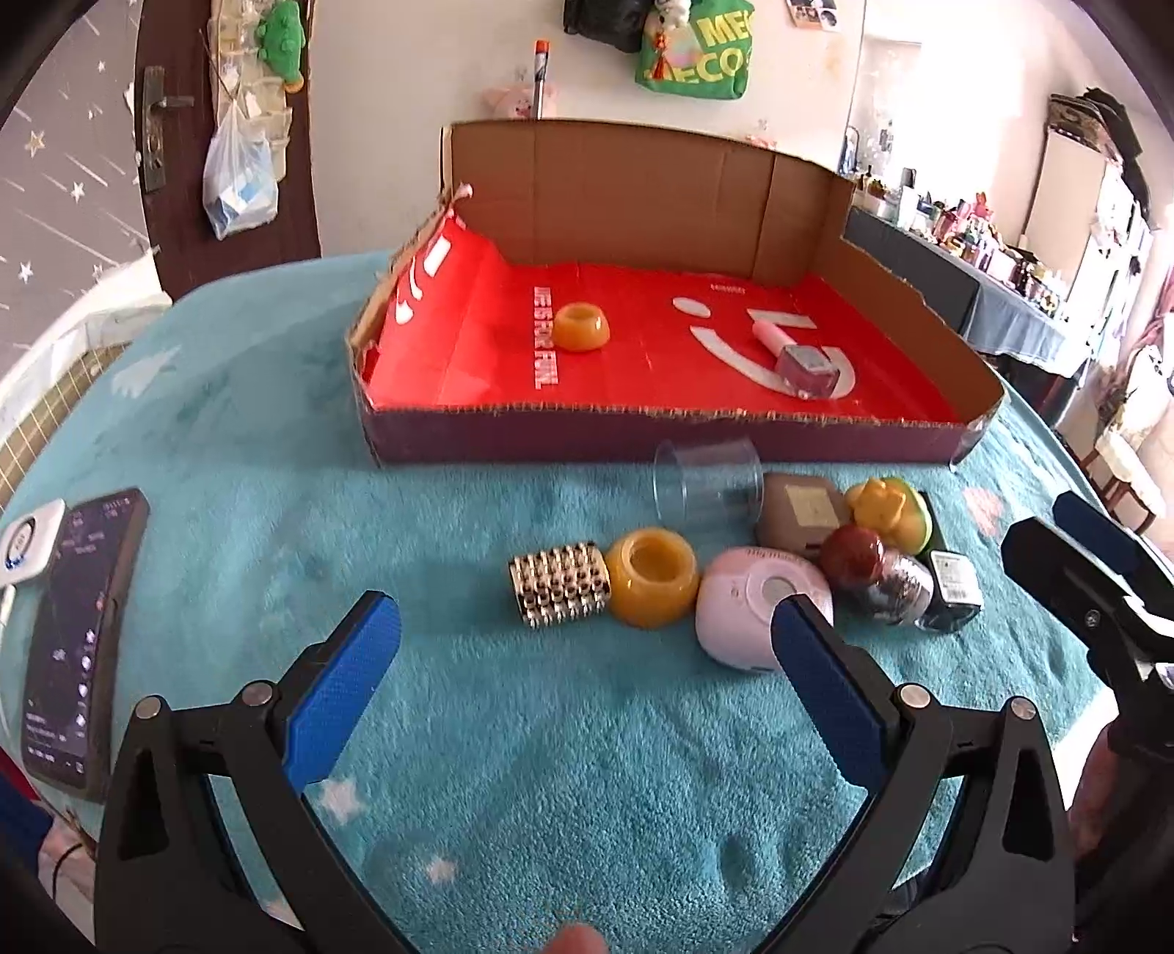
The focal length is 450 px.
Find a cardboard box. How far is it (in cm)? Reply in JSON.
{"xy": [646, 441], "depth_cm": 19.1}
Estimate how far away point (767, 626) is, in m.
0.131
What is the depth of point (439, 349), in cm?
22.9
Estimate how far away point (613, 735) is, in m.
0.124
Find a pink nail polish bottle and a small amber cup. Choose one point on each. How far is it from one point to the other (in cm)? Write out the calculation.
Pink nail polish bottle: at (804, 365), depth ≈ 25.3 cm
Small amber cup: at (580, 327), depth ≈ 26.5 cm
Gap across the image ≈ 14.1 cm
Depth gap = 26.5 - 25.3 = 1.2 cm
Distance = √(gap across the image² + depth gap²) = √(14.1² + 1.2²) = 14.2 cm
